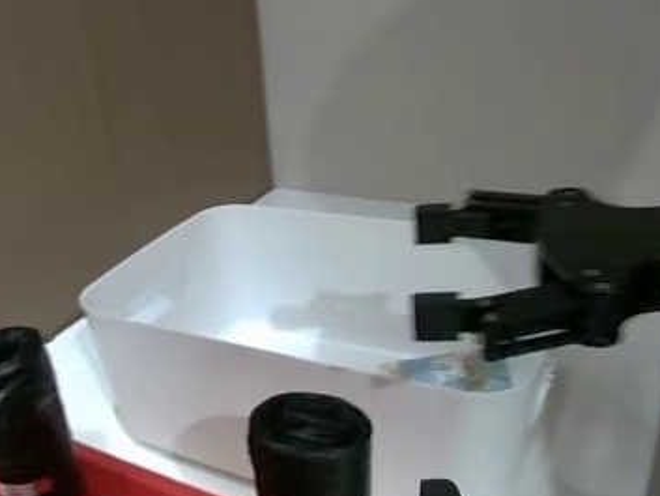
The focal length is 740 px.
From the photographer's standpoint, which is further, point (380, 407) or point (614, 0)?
point (614, 0)

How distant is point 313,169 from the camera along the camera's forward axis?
0.936 m

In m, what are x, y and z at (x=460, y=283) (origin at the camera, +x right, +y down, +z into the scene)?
(0.097, 0.027, 0.570)

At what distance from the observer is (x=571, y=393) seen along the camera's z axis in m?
0.549

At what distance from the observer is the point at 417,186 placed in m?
0.879

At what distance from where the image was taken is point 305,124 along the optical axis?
35.99 inches

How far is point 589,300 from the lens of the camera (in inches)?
10.88

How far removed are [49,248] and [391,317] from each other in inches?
12.21

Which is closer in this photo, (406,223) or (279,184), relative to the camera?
(406,223)

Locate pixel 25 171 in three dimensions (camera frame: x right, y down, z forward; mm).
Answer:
(-261, -66, 607)

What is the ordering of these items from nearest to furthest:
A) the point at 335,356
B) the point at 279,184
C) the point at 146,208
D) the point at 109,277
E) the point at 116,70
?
the point at 109,277
the point at 335,356
the point at 116,70
the point at 146,208
the point at 279,184

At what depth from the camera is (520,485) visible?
0.466m

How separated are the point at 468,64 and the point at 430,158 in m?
0.112

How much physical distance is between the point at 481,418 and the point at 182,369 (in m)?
0.180

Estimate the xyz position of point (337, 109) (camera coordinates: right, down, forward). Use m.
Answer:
(0.007, -0.163, 0.886)

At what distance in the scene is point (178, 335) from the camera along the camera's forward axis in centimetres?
43.1

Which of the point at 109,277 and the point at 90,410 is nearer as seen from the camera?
the point at 109,277

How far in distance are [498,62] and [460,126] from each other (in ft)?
0.256

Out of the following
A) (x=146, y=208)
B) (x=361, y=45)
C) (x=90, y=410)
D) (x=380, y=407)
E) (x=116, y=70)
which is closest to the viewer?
(x=380, y=407)

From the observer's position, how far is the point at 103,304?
49.7 cm

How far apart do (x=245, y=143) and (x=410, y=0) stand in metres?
0.252

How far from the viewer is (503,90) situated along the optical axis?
79.1cm

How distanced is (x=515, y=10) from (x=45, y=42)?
44.9 centimetres
